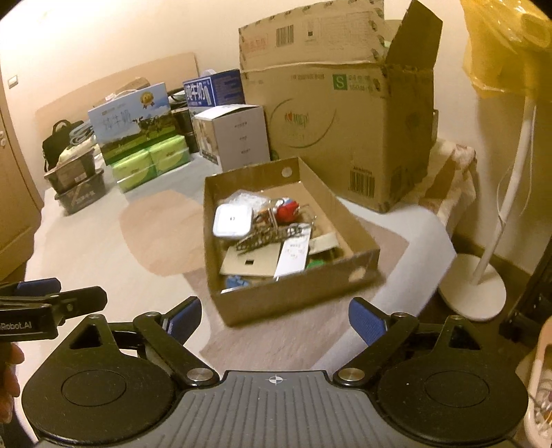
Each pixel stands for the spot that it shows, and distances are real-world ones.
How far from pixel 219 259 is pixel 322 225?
185mm

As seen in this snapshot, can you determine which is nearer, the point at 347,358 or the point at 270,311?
the point at 347,358

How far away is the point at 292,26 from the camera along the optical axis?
36.8cm

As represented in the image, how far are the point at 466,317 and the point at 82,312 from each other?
997 millimetres

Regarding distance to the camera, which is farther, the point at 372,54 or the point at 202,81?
the point at 202,81

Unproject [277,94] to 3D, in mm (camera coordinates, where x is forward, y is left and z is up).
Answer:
(492, -6, 309)

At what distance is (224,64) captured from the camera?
1475 millimetres

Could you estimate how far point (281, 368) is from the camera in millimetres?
256

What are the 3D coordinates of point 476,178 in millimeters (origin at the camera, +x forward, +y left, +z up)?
(728, -756, 226)

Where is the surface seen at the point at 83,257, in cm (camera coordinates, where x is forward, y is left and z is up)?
(47.1, 43.7, -4.2)

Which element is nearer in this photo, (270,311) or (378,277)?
(270,311)

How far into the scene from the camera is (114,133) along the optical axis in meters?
0.651

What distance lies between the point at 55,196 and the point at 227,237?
0.717 meters

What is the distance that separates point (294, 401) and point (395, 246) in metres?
0.382

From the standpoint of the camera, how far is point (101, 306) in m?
0.155

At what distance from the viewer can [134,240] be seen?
0.494 meters

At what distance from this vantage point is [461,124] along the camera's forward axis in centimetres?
67.6

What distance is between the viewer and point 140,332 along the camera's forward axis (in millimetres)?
75

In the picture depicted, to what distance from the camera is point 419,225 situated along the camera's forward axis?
412 mm

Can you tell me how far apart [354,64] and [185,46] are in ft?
6.368

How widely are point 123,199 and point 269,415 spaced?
0.782 meters

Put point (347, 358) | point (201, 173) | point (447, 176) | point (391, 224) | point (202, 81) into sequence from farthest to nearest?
1. point (201, 173)
2. point (202, 81)
3. point (447, 176)
4. point (391, 224)
5. point (347, 358)

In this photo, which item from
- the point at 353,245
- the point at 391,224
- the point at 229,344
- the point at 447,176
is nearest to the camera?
the point at 229,344
